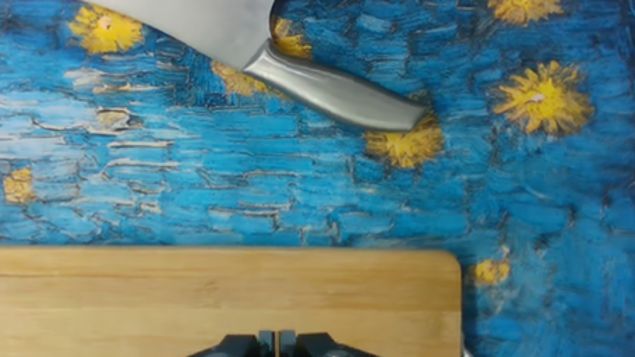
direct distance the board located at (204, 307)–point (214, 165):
0.09 m
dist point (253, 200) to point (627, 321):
0.26 m
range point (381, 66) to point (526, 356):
0.22 m
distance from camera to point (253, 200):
0.42 m
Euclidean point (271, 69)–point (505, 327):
0.23 m
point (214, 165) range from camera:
0.42 m
